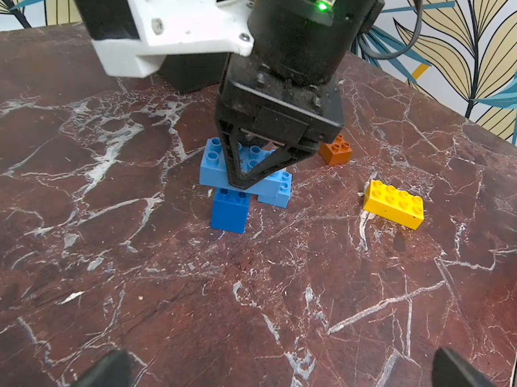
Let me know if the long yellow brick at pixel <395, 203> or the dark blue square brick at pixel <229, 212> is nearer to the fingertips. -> The dark blue square brick
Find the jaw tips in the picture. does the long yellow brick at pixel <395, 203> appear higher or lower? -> Higher
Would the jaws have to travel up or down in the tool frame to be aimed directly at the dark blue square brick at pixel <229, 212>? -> Down
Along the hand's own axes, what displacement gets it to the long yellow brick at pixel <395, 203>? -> 13.2 cm right, 8.9 cm down, 24.1 cm forward
